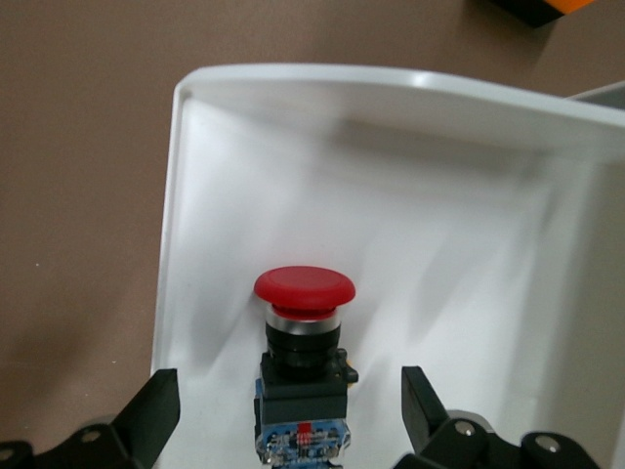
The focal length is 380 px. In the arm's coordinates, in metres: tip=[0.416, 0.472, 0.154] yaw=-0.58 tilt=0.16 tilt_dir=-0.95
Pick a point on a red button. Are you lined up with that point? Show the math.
Red button: pixel (304, 365)
Spot straight below the gripper: (289, 373)
Offset right in the picture ≈ 0.005 m
Offset up in the picture ≈ 0.009 m
Picture right, in the arm's axes = (cos(yaw), sin(yaw)) = (cos(-0.58), sin(-0.58)) = (0.836, -0.548)
Picture up, in the arm's axes = (-sin(yaw), cos(yaw)) = (0.548, 0.836)
Move = offset right × picture right + offset up × picture up = 0.005 × (0.836, -0.548) + 0.009 × (0.548, 0.836) = (0.009, 0.005) m
Target = tip + move = (0.416, 0.472) + (0.009, 0.005) = (0.425, 0.477) m
Distance to move = √(0.009² + 0.005²) = 0.010 m
Lined up (within 0.02 m)? 0.010 < 0.02, so yes
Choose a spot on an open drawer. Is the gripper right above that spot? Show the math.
Open drawer: pixel (195, 214)
Spot straight below the gripper: (289, 373)
Offset right in the picture ≈ -0.036 m
Offset up in the picture ≈ 0.070 m
Picture right, in the arm's axes = (cos(yaw), sin(yaw)) = (cos(-0.58), sin(-0.58)) = (0.836, -0.548)
Picture up, in the arm's axes = (-sin(yaw), cos(yaw)) = (0.548, 0.836)
Move = offset right × picture right + offset up × picture up = -0.036 × (0.836, -0.548) + 0.070 × (0.548, 0.836) = (0.008, 0.078) m
Target = tip + move = (0.416, 0.472) + (0.008, 0.078) = (0.424, 0.550) m
Distance to move = √(0.008² + 0.078²) = 0.078 m
Lined up (within 0.02 m)? 0.078 ≥ 0.02, so no
